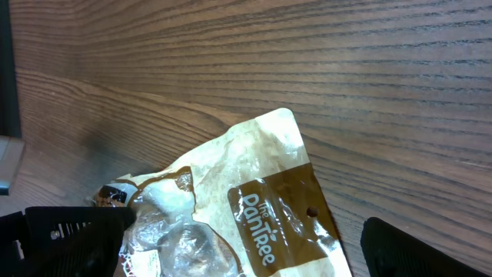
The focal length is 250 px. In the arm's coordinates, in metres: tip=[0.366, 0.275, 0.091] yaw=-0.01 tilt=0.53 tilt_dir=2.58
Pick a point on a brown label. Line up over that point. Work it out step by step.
Brown label: pixel (280, 211)
Where the gripper would land: (304, 167)
Offset right in the image ≈ -0.015 m
Offset up in the image ≈ -0.035 m
Image right, in the arm's axes = (cos(yaw), sin(yaw)) = (cos(-0.01), sin(-0.01)) = (1.000, -0.010)
Image up, in the arm's axes = (-sin(yaw), cos(yaw)) = (0.010, 1.000)
Move = offset right · image right + offset up · image up = -0.015 · (1.000, -0.010) + (-0.035) · (0.010, 1.000) = (-0.015, -0.035) m
New position = tip + move = (0.366, 0.275) + (-0.015, -0.035) = (0.351, 0.240) m
Distance to move = √((-0.015)² + (-0.035)²) = 0.038 m
Already lined up (within 0.02 m)? 0.038 ≥ 0.02, so no
